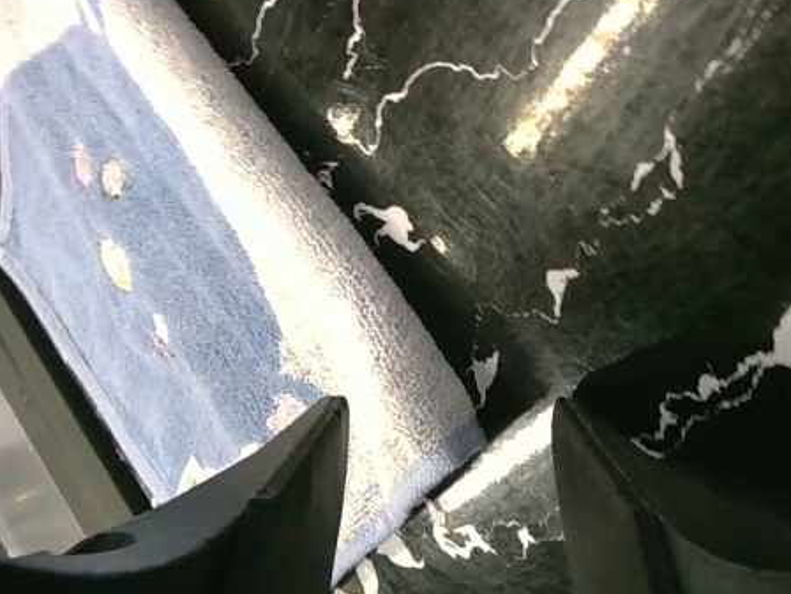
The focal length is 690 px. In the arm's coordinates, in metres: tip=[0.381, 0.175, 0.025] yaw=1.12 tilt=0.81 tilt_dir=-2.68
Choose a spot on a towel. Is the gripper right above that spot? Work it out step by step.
Towel: pixel (196, 278)
Spot straight below the gripper: (501, 379)
Offset right in the image ≈ -0.117 m
Offset up in the image ≈ 0.001 m
Image right, in the arm's axes = (cos(yaw), sin(yaw)) = (cos(1.12), sin(1.12)) = (0.436, 0.900)
Image up, in the arm's axes = (-sin(yaw), cos(yaw)) = (-0.900, 0.436)
Move = offset right × image right + offset up × image up = -0.117 × (0.436, 0.900) + 0.001 × (-0.900, 0.436) = (-0.052, -0.105) m
New position = tip + move = (0.381, 0.175) + (-0.052, -0.105) = (0.329, 0.070) m
Length of the move = √((-0.052)² + (-0.105)²) = 0.117 m
Lined up (within 0.02 m)? 0.117 ≥ 0.02, so no
